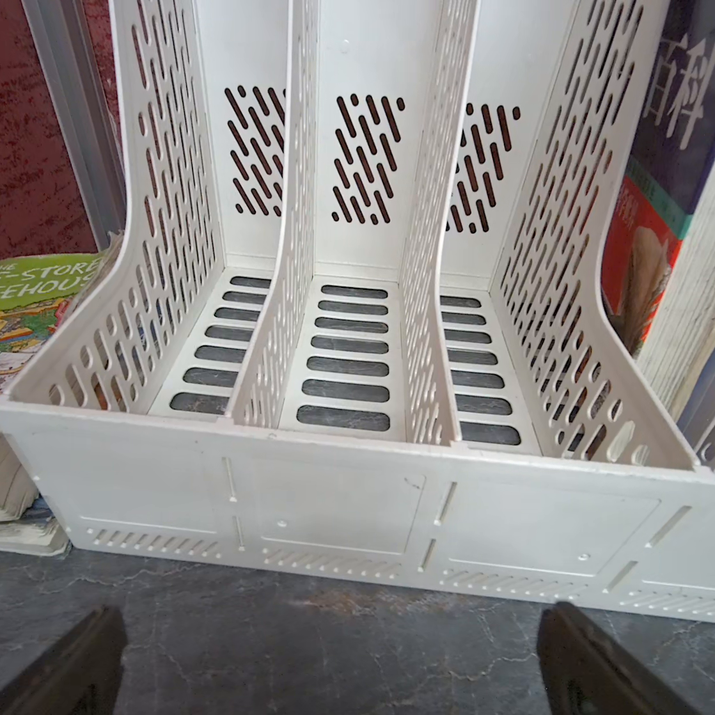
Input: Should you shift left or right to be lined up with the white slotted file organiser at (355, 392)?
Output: Right
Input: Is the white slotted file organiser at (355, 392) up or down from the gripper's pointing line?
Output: Down
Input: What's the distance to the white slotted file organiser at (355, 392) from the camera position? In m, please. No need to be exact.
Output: 0.28 metres
